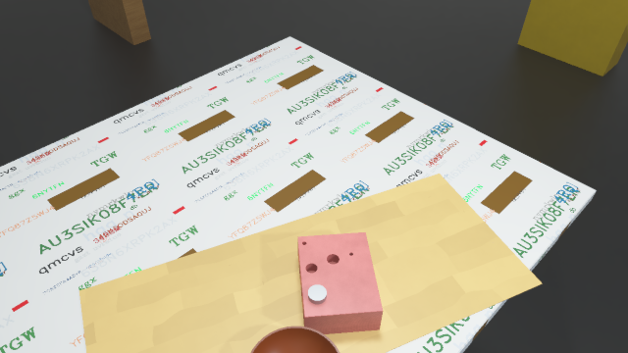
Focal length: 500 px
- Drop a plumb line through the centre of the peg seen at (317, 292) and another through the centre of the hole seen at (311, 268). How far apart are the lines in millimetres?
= 51
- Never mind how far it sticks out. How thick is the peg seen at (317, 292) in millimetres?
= 27
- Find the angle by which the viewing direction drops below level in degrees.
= 43
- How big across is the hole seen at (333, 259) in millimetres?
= 20
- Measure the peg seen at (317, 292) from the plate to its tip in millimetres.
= 10
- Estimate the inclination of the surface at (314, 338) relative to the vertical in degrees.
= 30
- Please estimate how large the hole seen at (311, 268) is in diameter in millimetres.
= 18
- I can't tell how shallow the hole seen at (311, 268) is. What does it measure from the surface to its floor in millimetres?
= 18
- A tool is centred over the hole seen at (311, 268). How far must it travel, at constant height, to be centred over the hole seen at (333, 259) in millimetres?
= 37
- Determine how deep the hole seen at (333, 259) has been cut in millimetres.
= 19
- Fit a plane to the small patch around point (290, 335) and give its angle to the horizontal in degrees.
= 59
